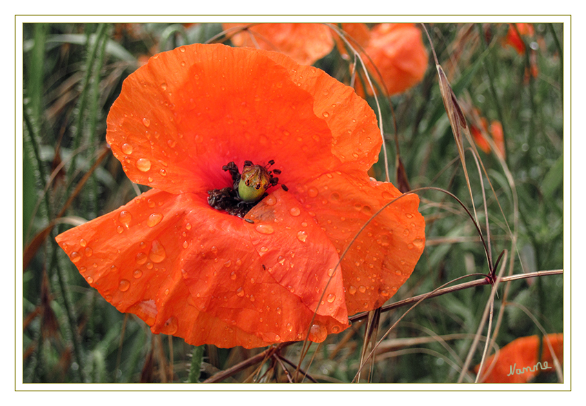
<question>How much length does the poppy petal located at (206, 270) have, in centimetres?</question>
<answer>5.5</answer>
